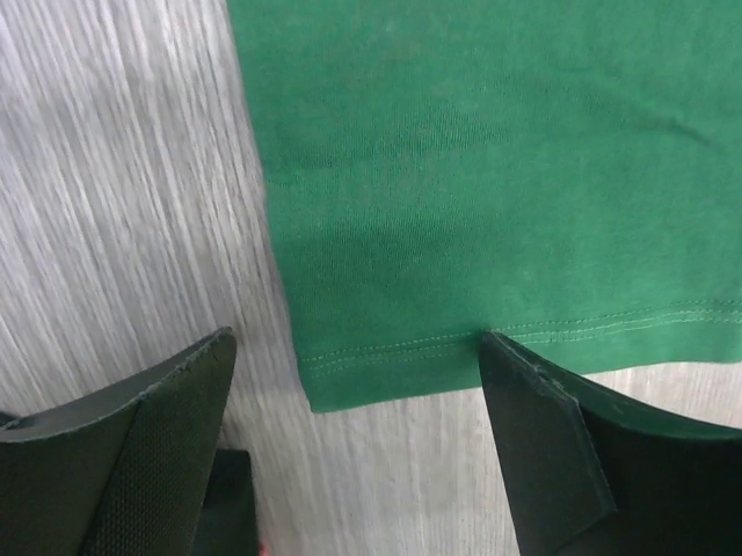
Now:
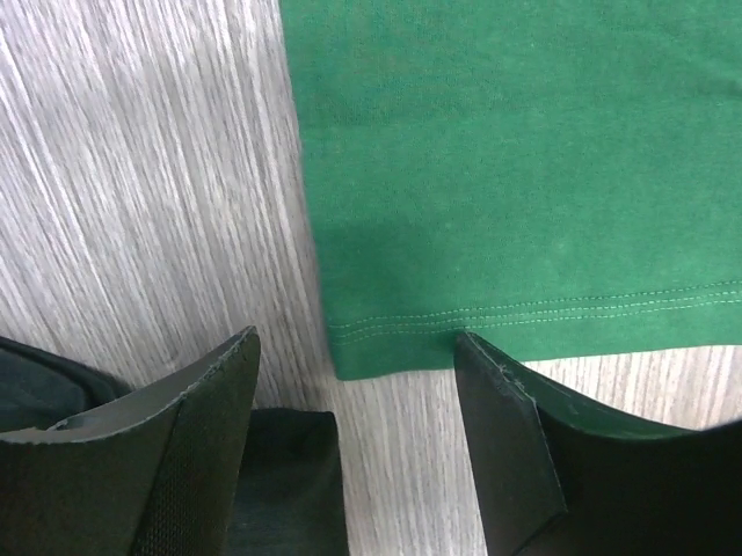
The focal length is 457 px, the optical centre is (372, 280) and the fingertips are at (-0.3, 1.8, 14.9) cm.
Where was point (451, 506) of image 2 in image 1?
[377, 536]
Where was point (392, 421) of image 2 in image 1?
[313, 456]
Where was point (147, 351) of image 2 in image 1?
[59, 392]
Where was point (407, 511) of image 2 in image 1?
[332, 543]
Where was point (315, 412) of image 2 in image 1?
[233, 450]
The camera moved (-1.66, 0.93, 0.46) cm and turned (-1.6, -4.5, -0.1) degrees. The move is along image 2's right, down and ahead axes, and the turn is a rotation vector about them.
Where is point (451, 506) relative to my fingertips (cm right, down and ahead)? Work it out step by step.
Same point in image 1: (377, 536)
Lens distortion: small
With the camera's turn undone = (377, 536) rotated by (1.6, 4.5, 0.1) degrees = (412, 520)
Shift in x = 412 − 451 = -39 px
Pixels from centre = 412 − 372 = 40 px
Depth = (focal length × move right − pixels from centre × move ahead) ÷ shift = (457 × (-1.66) − 40 × 0.46) ÷ (-39) = (-758.62 − 18.4) ÷ (-39) = -777.02 ÷ (-39) = 19.9 cm
Right of the camera ≈ 3.5 cm
Down from the camera ≈ 10.0 cm
From the fingertips = (right, down, depth) − fingertips = (3.5, 10.0, 19.9) − (-0.3, 1.8, 14.9) = (3.8, 8.2, 5.0) cm
Between the fingers? no
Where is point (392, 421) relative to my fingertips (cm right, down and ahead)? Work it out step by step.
Same point in image 1: (313, 456)
Lens distortion: small
With the camera's turn undone = (313, 456) rotated by (1.6, 4.5, 0.1) degrees = (349, 440)
Shift in x = 349 − 392 = -43 px
Pixels from centre = 349 − 372 = -23 px
Depth = (focal length × move right − pixels from centre × move ahead) ÷ shift = (457 × (-1.66) − (-23) × 0.46) ÷ (-43) = (-758.62 − (-10.58)) ÷ (-43) = -748.04 ÷ (-43) = 17.4 cm
Right of the camera = (x − centre x) × depth ÷ focal length = (392 − 372) × 17.4 ÷ 457 = 0.8 cm
Down from the camera = (y − centre y) × depth ÷ focal length = (421 − 280) × 17.4 ÷ 457 = 5.4 cm
From the fingertips = (right, down, depth) − fingertips = (0.8, 5.4, 17.4) − (-0.3, 1.8, 14.9) = (1.1, 3.6, 2.5) cm
Between the fingers? no
